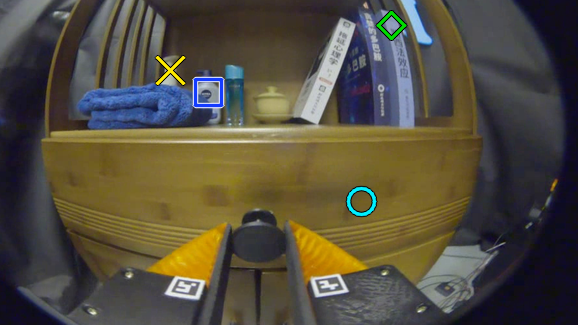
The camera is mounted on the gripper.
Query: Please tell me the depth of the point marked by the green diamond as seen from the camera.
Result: 27.2 centimetres
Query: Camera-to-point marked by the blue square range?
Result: 40.4 centimetres
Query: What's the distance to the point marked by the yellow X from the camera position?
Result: 38.0 centimetres
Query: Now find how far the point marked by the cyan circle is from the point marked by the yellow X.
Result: 47.3 centimetres
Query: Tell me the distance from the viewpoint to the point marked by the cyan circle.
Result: 17.3 centimetres
